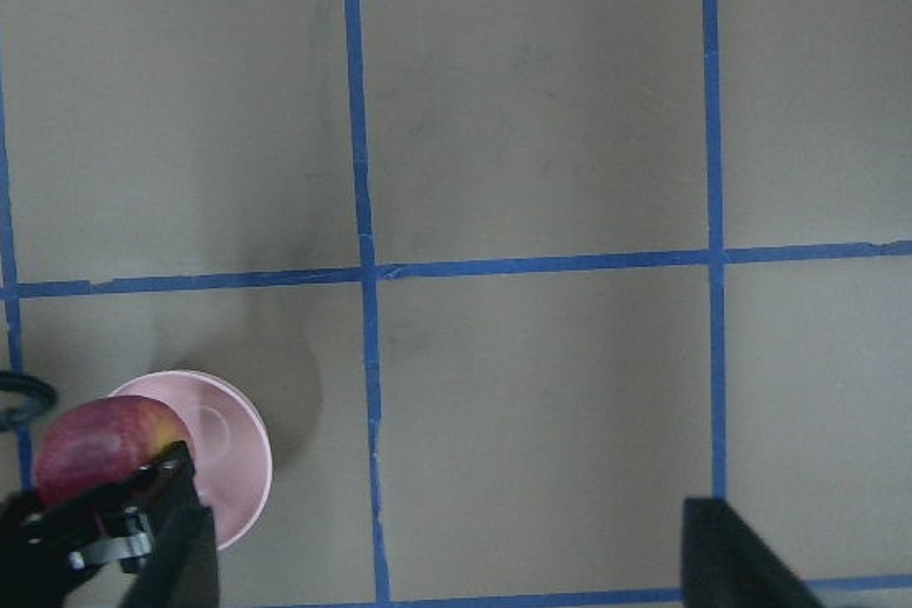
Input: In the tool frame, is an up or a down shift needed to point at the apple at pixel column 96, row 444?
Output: In the gripper frame, pointing straight at the apple at pixel column 96, row 444 requires the gripper to move down.
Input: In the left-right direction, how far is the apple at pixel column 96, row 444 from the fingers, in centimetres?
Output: The left-right offset of the apple at pixel column 96, row 444 with respect to the end effector is 16.4 cm left.
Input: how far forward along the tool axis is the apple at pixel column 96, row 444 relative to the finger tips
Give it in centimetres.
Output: The forward offset of the apple at pixel column 96, row 444 from the gripper's fingertips along the gripper's axis is 22.6 cm.
